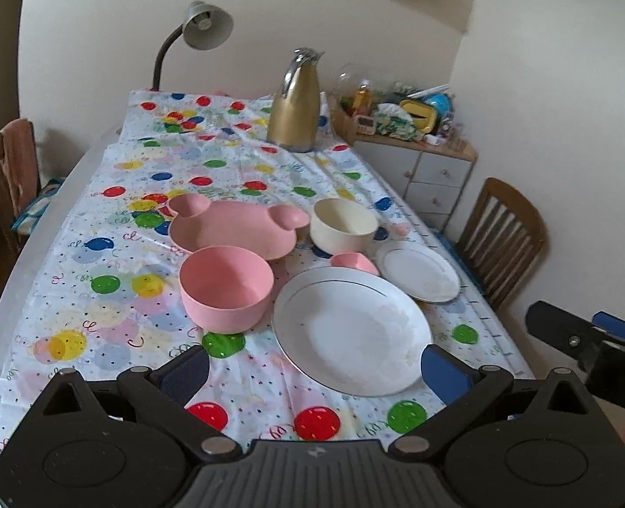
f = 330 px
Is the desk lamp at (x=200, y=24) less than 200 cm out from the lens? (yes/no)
Yes.
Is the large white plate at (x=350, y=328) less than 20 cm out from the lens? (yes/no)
No.
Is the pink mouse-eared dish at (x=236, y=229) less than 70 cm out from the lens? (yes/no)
Yes.
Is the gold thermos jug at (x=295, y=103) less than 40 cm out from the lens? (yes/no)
No.
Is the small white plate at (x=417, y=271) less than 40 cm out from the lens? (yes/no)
No.
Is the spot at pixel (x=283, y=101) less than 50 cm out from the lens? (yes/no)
No.
